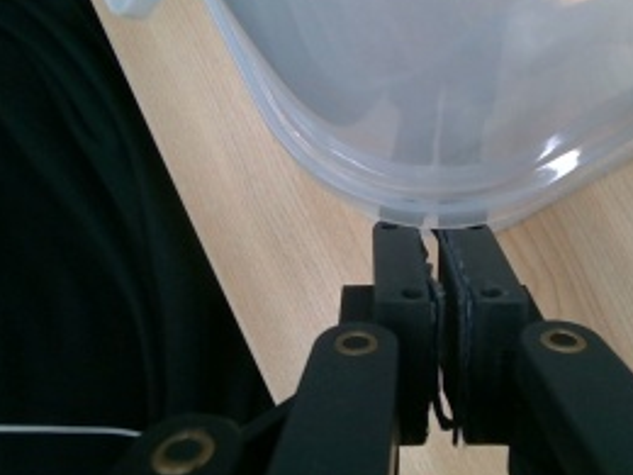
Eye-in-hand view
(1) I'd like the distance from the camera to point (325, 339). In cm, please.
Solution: 7.2 cm.
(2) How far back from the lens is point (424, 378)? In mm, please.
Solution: 79 mm.
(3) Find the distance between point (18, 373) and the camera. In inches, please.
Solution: 8.8 in.
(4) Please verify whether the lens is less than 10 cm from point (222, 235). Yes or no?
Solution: No.
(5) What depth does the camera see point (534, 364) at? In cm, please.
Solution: 6.3 cm.
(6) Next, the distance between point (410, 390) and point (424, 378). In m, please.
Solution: 0.003 m.
